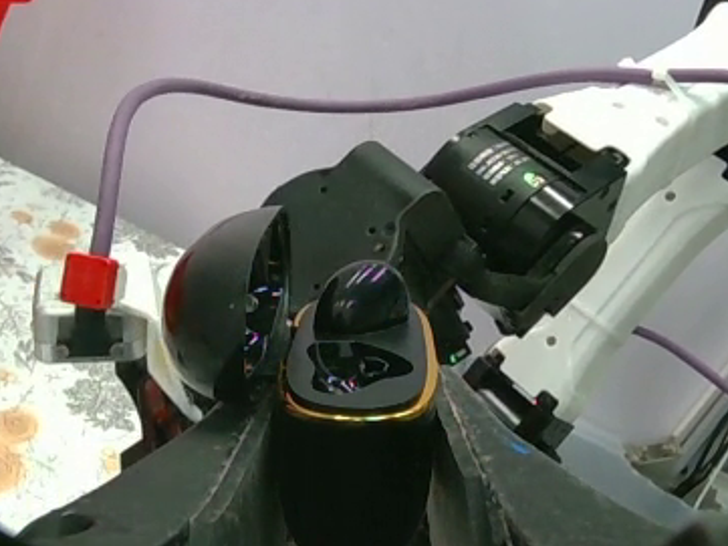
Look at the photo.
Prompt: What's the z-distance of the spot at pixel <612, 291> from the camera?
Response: Approx. 50.4 centimeters

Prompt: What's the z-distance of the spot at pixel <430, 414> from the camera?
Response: Approx. 11.6 centimeters

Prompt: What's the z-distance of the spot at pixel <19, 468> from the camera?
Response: Approx. 48.5 centimeters

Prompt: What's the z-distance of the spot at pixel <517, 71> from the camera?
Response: Approx. 74.1 centimeters

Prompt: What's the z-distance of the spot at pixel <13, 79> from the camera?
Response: Approx. 83.5 centimeters

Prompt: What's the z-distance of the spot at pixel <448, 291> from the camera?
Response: Approx. 32.2 centimeters

